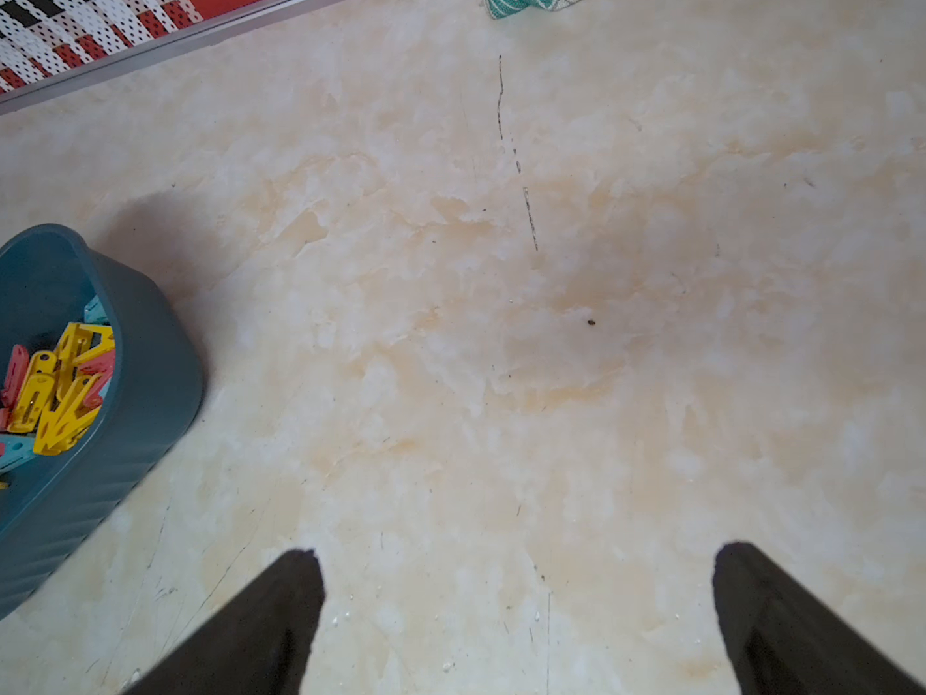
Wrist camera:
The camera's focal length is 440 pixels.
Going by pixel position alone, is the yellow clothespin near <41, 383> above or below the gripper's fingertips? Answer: above
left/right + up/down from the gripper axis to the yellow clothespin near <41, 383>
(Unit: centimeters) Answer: left: 33.5 cm, down: 8.0 cm
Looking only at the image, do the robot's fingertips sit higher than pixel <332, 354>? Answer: no
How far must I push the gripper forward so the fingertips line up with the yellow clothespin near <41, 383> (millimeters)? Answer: 197 mm
